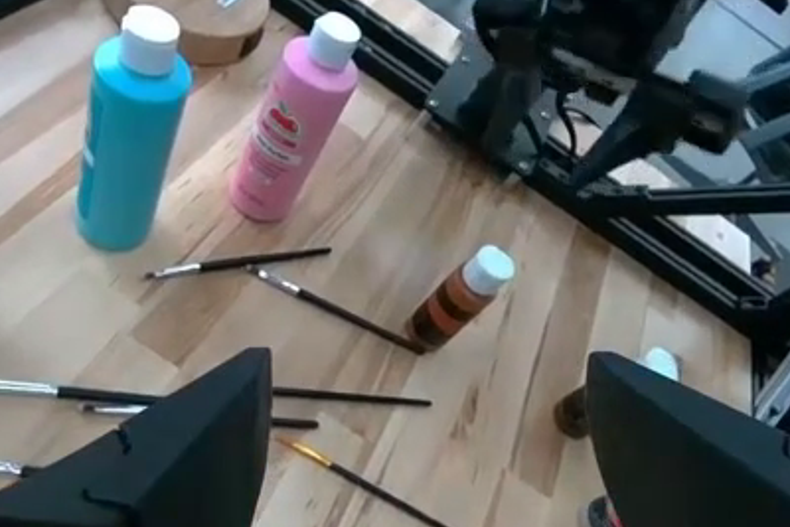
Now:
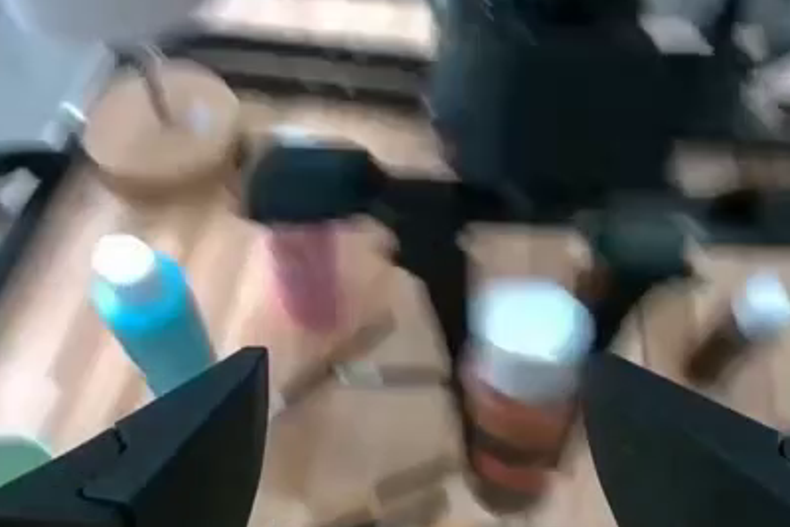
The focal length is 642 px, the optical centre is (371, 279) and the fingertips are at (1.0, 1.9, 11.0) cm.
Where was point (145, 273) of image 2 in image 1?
[168, 41]
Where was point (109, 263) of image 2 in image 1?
[135, 21]
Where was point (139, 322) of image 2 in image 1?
[130, 89]
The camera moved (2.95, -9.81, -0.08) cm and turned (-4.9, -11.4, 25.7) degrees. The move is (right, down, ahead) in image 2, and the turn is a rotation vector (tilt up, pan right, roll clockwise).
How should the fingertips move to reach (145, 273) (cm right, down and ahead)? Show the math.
Match in image 1: (168, 41)
Lens distortion: small
Without the rotation = (168, 41) rotated by (4.9, 11.4, -25.7) degrees = (203, 76)
Parallax in y = 76 - 273 = -197 px
Pixels from centre = 76 - 279 = -203 px
Depth = (focal length × move down - pixels from centre × move ahead) / parallax = (642 × (-9.81) - (-203) × (-0.08)) / (-197) = (-6298.02 - 16.24) / (-197) = -6314.26 / (-197) = 32.1 cm
Right of the camera = (x - centre x) × depth / focal length = (145 - 371) × 32.1 / 642 = -11.3 cm
Down from the camera = (y - centre y) × depth / focal length = (273 - 279) × 32.1 / 642 = -0.3 cm
From the fingertips = (right, down, depth) - fingertips = (-11.3, -0.3, 32.1) - (1.0, 1.9, 11.0) = (-12.3, -2.2, 21.1) cm
Between the fingers? no
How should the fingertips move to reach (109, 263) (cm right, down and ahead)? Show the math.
Match in image 1: (135, 21)
Lens distortion: small
Without the rotation = (135, 21) rotated by (4.9, 11.4, -25.7) degrees = (168, 74)
Parallax in y = 74 - 263 = -189 px
Pixels from centre = 74 - 279 = -205 px
Depth = (focal length × move down - pixels from centre × move ahead) / parallax = (642 × (-9.81) - (-205) × (-0.08)) / (-189) = (-6298.02 - 16.4) / (-189) = -6314.42 / (-189) = 33.4 cm
Right of the camera = (x - centre x) × depth / focal length = (109 - 371) × 33.4 / 642 = -13.6 cm
Down from the camera = (y - centre y) × depth / focal length = (263 - 279) × 33.4 / 642 = -0.8 cm
From the fingertips = (right, down, depth) - fingertips = (-13.6, -0.8, 33.4) - (1.0, 1.9, 11.0) = (-14.6, -2.7, 22.4) cm
Between the fingers? no
